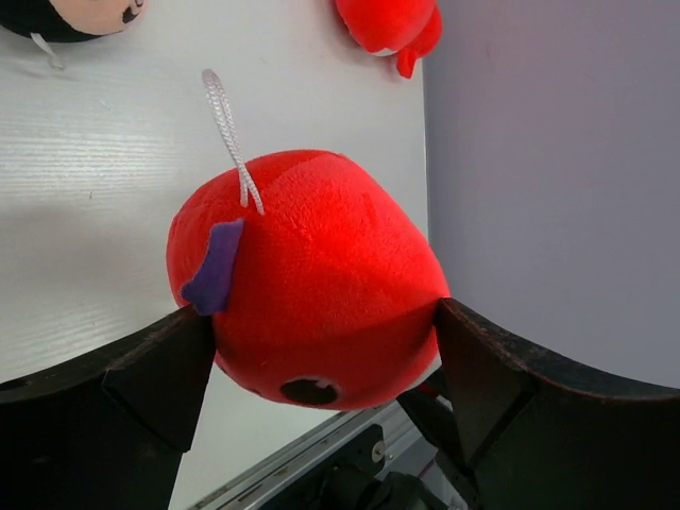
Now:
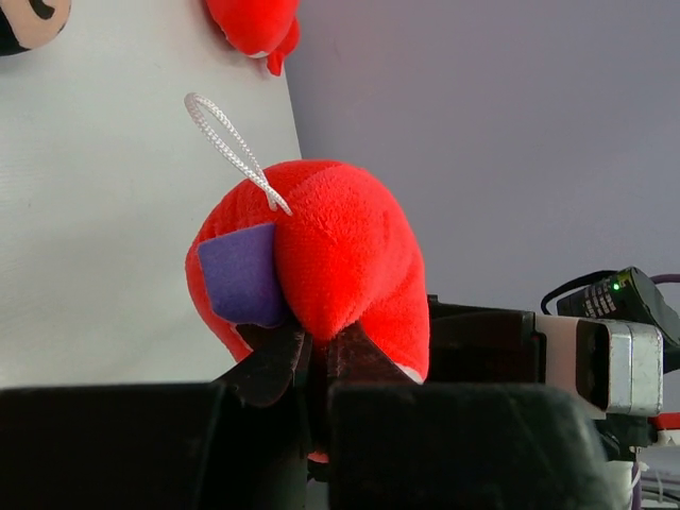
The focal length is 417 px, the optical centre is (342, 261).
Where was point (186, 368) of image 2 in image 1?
[234, 389]
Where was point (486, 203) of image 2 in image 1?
[661, 262]
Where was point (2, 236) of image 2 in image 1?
[54, 225]
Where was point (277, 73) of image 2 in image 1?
[408, 75]
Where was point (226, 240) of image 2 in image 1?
moved
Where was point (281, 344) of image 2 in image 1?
on the gripper
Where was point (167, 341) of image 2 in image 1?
hidden
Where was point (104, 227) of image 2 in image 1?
[167, 228]
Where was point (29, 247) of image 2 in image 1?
[80, 239]
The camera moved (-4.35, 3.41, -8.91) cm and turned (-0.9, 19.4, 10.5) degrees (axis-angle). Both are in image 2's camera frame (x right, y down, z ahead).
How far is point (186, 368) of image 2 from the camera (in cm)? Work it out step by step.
In image 1: (234, 389)
Lens distortion: small
Without the rotation = (234, 389) rotated by (0.9, -19.4, -10.5) degrees = (95, 435)
Shift in x = 95 - 186 = -91 px
Pixels from centre = 95 - 342 = -247 px
Depth = (focal length * move right - pixels from centre * move ahead) / shift = (417 * (-4.35) - (-247) * (-8.91)) / (-91) = (-1813.95 - 2200.77) / (-91) = -4014.72 / (-91) = 44.1 cm
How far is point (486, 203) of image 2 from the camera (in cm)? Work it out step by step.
In image 1: (661, 262)
Lens distortion: small
Without the rotation = (661, 262) rotated by (0.9, -19.4, -10.5) degrees = (474, 219)
Shift in y = 219 - 203 = 16 px
Pixels from centre = 219 - 261 = -42 px
Depth = (focal length * move down - pixels from centre * move ahead) / shift = (417 * 3.41 - (-42) * (-8.91)) / 16 = (1421.97 - 374.22) / 16 = 1047.75 / 16 = 65.5 cm
